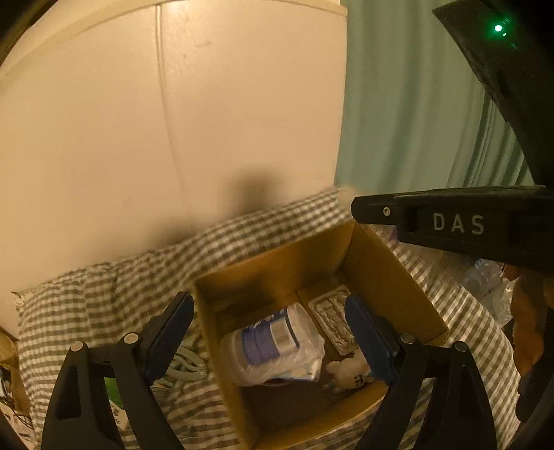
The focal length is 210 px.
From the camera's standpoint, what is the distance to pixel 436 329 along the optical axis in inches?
6.10

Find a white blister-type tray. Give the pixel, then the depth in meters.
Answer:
[334,320], 0.265 meters

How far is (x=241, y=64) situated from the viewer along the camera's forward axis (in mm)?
238

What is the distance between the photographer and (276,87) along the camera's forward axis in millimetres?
283

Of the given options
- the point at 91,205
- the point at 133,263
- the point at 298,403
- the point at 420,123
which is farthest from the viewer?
the point at 420,123

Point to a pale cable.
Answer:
(183,363)

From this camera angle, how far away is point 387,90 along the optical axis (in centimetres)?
42.4

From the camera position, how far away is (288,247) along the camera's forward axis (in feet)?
0.766

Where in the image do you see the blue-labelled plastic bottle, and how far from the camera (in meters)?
(273,343), 0.181 meters

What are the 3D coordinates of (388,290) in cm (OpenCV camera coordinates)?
(14.8, 6.8, 22.8)

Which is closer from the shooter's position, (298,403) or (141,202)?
(298,403)

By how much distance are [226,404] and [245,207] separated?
1.113 ft

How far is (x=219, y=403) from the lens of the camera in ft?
0.661

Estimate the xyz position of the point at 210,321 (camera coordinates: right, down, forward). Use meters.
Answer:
(-0.061, 0.090, 0.207)

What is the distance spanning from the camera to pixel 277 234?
1.161 feet

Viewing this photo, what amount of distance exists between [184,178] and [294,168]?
208mm

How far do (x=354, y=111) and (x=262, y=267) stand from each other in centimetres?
40.2

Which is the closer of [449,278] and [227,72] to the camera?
[227,72]

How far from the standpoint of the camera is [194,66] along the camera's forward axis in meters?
0.213

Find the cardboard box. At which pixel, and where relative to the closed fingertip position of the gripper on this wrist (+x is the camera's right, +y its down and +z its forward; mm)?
(387, 277), offset (144, 15, 94)

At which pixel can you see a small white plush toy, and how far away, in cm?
(350, 374), 18.5 cm

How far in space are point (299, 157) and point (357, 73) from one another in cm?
24.3
